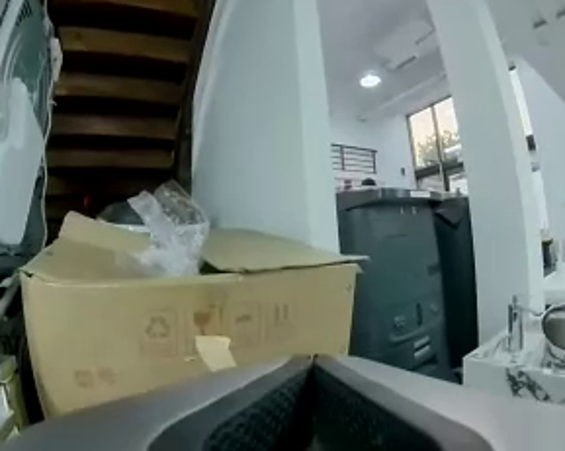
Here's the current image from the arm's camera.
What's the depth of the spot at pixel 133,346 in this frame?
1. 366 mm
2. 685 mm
1
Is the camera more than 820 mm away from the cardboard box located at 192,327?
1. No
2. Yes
1
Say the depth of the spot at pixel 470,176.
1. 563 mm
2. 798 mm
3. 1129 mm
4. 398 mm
3
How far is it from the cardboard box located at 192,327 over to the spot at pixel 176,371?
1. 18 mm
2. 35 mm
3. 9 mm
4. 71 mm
4
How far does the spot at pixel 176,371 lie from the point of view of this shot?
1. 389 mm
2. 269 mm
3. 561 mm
1
